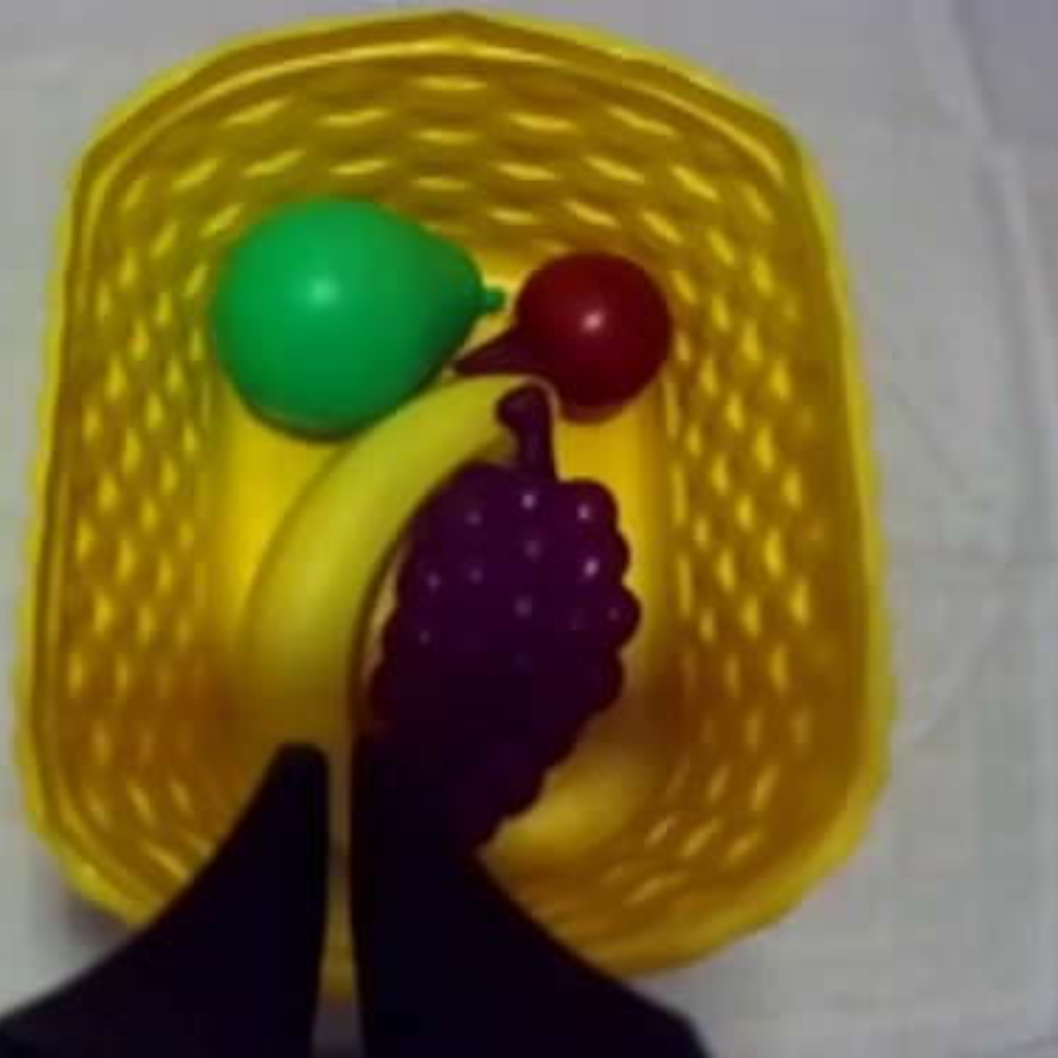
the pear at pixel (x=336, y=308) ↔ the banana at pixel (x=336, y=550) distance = 6.4 cm.
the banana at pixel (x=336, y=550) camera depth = 29.0 cm.
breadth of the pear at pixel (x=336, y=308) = 6.8 cm.
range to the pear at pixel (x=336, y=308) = 28.5 cm.
